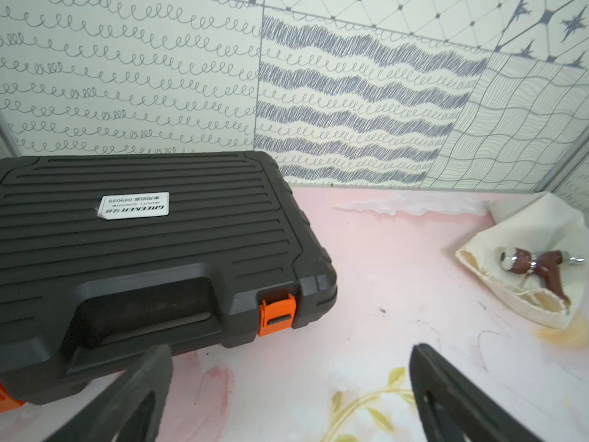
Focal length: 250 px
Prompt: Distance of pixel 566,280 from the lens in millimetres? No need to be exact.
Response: 413 mm

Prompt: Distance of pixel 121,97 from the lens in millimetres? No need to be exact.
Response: 393 mm

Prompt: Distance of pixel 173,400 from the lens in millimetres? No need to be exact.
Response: 233 mm

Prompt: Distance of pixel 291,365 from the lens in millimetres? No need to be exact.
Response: 272 mm

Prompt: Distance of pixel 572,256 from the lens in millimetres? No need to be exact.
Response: 426 mm

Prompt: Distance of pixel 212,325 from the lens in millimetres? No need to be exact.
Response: 234 mm

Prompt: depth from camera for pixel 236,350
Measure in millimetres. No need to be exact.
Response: 274 mm

